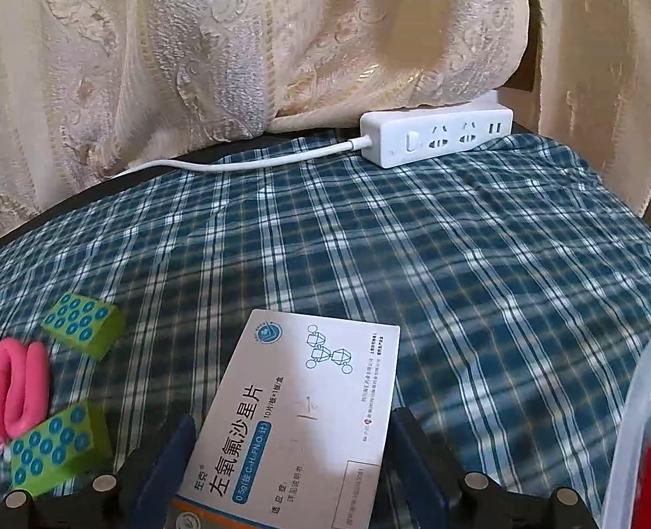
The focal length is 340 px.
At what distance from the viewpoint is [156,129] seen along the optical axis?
31.1 centimetres

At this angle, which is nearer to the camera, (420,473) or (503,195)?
(420,473)

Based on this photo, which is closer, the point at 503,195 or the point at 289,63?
the point at 503,195

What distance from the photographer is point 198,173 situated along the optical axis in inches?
12.07

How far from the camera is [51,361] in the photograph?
15.0 cm

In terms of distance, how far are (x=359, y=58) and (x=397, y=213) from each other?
196 millimetres

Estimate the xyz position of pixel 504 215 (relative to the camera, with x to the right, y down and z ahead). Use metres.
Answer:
(0.129, -0.040, 0.218)

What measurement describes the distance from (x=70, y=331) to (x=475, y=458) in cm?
21.0

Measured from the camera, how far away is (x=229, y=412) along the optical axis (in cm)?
10.1

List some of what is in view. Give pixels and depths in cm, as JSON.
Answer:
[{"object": "white box", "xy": [291, 450], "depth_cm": 9.1}, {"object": "power strip", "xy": [439, 133], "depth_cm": 27.8}]

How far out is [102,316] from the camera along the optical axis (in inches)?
6.05

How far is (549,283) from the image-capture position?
0.166 m

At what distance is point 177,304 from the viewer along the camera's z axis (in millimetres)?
175

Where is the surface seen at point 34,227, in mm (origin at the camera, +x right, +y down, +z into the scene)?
(-354, -67, 303)

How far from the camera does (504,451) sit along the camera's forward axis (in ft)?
0.334

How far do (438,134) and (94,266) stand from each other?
30.8 centimetres

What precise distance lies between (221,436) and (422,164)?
264 mm
